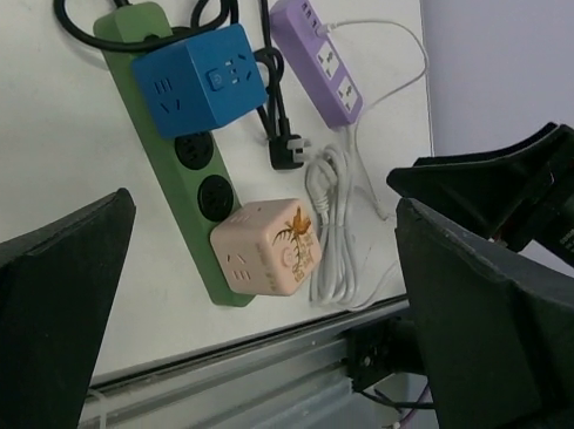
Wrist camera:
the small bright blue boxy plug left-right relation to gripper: Left.
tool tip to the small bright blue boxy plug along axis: 13 cm.
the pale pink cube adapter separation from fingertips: 18 cm.
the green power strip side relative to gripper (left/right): Left.
